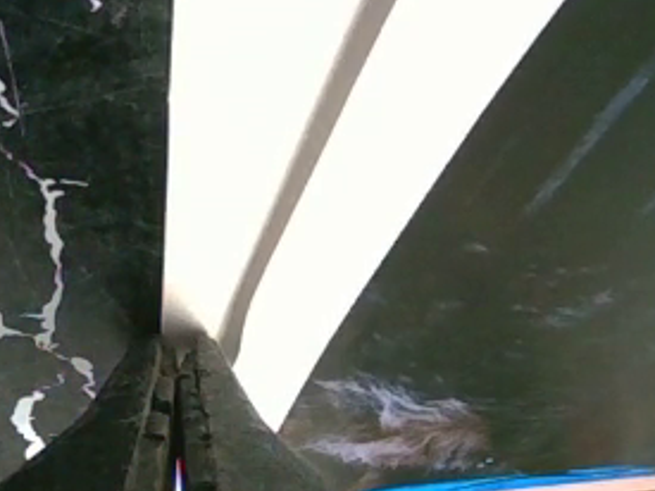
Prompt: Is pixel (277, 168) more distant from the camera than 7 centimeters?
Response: yes

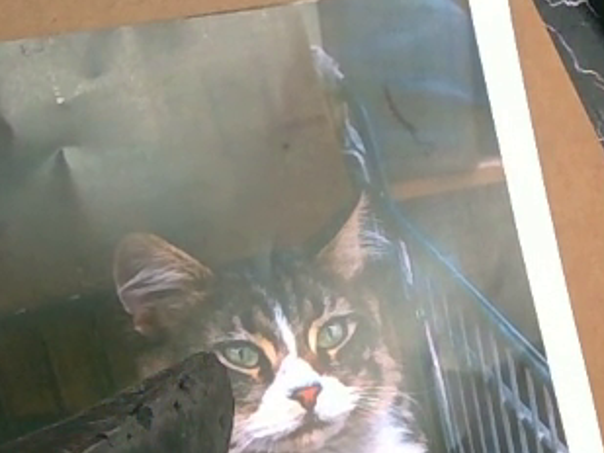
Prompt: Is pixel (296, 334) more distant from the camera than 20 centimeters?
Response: yes

